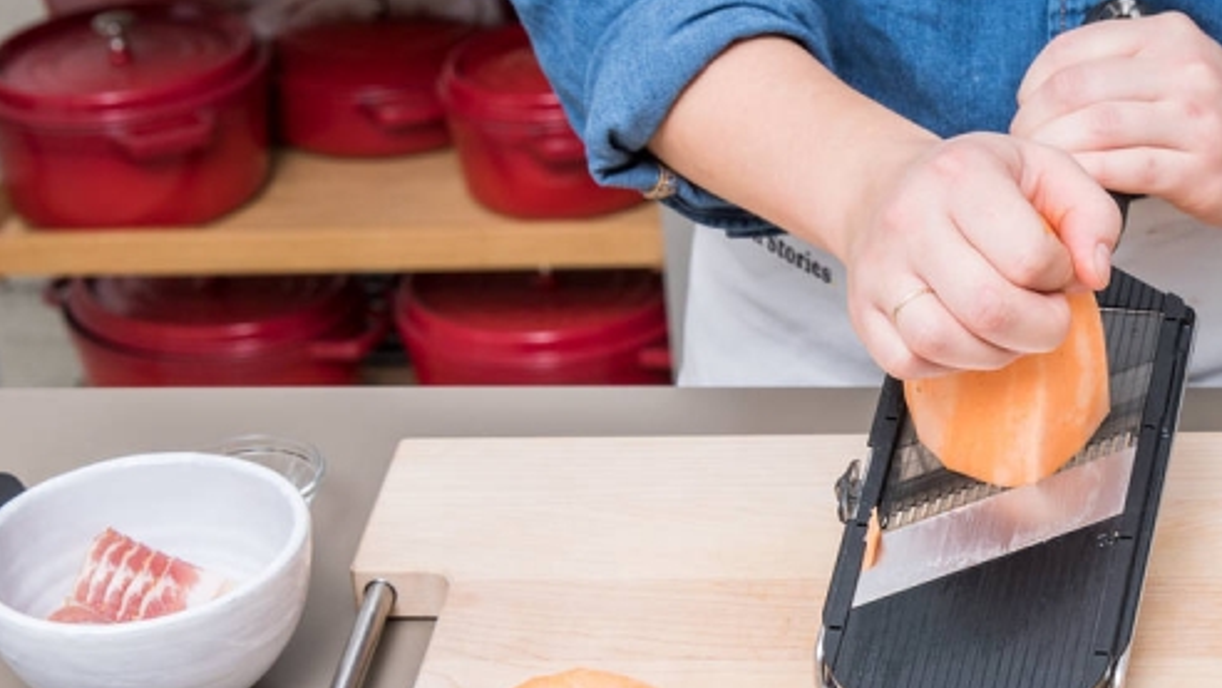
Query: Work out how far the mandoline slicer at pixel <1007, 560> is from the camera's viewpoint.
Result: The mandoline slicer at pixel <1007, 560> sits about 140 centimetres away.
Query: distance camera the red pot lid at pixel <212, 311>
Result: 261 centimetres.
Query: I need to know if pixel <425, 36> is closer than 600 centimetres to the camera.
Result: Yes.
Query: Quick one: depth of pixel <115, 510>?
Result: About 143 centimetres from the camera.
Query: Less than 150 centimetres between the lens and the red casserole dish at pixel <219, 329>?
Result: No.
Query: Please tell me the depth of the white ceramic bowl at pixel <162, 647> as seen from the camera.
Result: The white ceramic bowl at pixel <162, 647> sits about 133 centimetres away.
